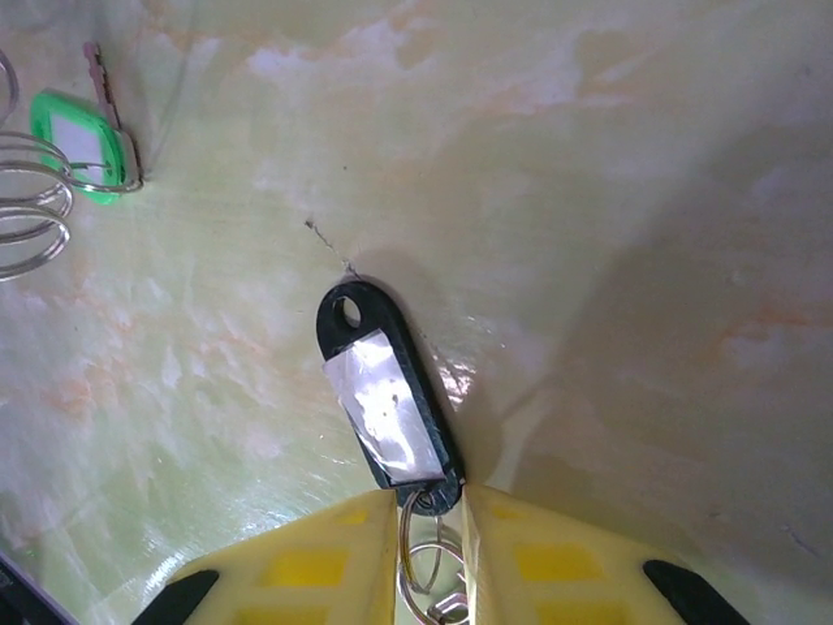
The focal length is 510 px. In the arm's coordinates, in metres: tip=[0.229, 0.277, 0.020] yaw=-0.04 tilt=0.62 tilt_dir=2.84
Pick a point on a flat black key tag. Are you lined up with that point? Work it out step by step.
Flat black key tag: pixel (387, 391)
Spot straight below the gripper: (443, 498)
Offset right in the picture ~ -0.012 m
Offset up in the picture ~ 0.020 m
Picture right, in the arm's axes = (cos(yaw), sin(yaw)) = (cos(-0.04), sin(-0.04)) = (0.999, -0.040)
Picture up, in the arm's axes = (-sin(yaw), cos(yaw)) = (0.040, 0.999)
Move = offset right * picture right + offset up * picture up = -0.012 * (0.999, -0.040) + 0.020 * (0.040, 0.999) = (-0.011, 0.020) m
Target = tip + move = (0.229, 0.277) + (-0.011, 0.020) = (0.218, 0.297) m
Distance to move = sqrt((-0.011)**2 + 0.020**2) = 0.023 m
Lined up (within 0.02 m)? 0.023 >= 0.02, so no
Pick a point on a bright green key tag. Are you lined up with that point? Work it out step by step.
Bright green key tag: pixel (81, 141)
Spot straight below the gripper: (443, 498)
Offset right in the picture ~ -0.104 m
Offset up in the picture ~ 0.070 m
Picture right, in the arm's axes = (cos(yaw), sin(yaw)) = (cos(-0.04), sin(-0.04)) = (0.999, -0.040)
Picture up, in the arm's axes = (-sin(yaw), cos(yaw)) = (0.040, 0.999)
Move = offset right * picture right + offset up * picture up = -0.104 * (0.999, -0.040) + 0.070 * (0.040, 0.999) = (-0.101, 0.074) m
Target = tip + move = (0.229, 0.277) + (-0.101, 0.074) = (0.128, 0.351) m
Distance to move = sqrt((-0.101)**2 + 0.074**2) = 0.125 m
Lined up (within 0.02 m)? 0.125 >= 0.02, so no
